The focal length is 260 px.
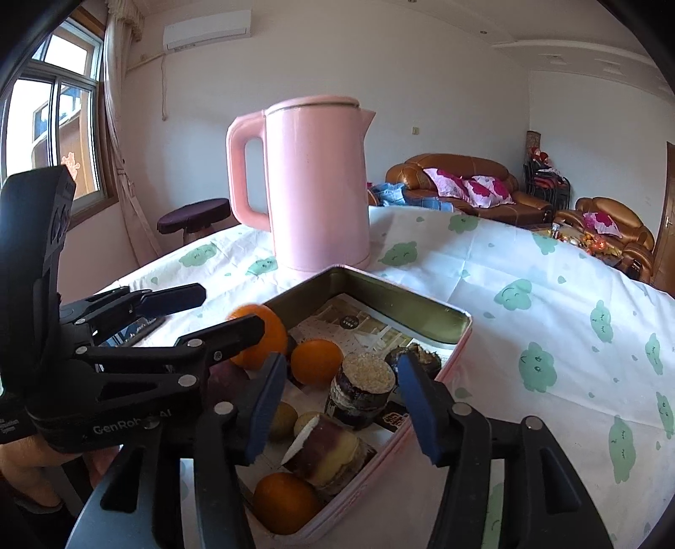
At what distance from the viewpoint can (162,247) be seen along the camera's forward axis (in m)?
1.931

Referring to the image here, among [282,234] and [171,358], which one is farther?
[282,234]

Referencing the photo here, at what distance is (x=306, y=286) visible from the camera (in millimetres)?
244

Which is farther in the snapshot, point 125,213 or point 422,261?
point 125,213

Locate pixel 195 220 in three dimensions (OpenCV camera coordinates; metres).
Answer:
(-1.037, -0.504, 1.601)

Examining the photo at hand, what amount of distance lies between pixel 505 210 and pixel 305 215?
8.770 feet

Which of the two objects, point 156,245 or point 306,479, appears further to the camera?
point 156,245

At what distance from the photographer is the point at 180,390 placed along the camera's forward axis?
2.84 inches

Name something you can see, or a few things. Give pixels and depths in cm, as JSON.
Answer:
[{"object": "dark cut cylinder", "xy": [363, 393], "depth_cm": 14.3}, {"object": "metal tin", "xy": [405, 304], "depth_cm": 23.2}, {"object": "tall pink kettle", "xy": [317, 182], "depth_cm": 27.6}, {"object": "cut purple root", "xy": [329, 452], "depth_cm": 10.5}, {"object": "blurred orange", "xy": [273, 338], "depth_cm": 16.6}, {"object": "cloth-covered table", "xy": [549, 296], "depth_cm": 26.0}]

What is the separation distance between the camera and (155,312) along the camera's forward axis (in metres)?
0.147

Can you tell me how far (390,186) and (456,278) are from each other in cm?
123.2

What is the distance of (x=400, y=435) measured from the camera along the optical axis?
0.113m

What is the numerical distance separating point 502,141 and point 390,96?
1989 millimetres

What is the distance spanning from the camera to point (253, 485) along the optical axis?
0.400ft

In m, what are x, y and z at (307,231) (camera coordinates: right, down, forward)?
(-0.040, -0.072, 0.307)

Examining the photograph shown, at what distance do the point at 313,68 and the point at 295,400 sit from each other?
266.8cm

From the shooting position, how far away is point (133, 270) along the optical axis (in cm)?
166.5

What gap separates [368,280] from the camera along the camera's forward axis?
252mm
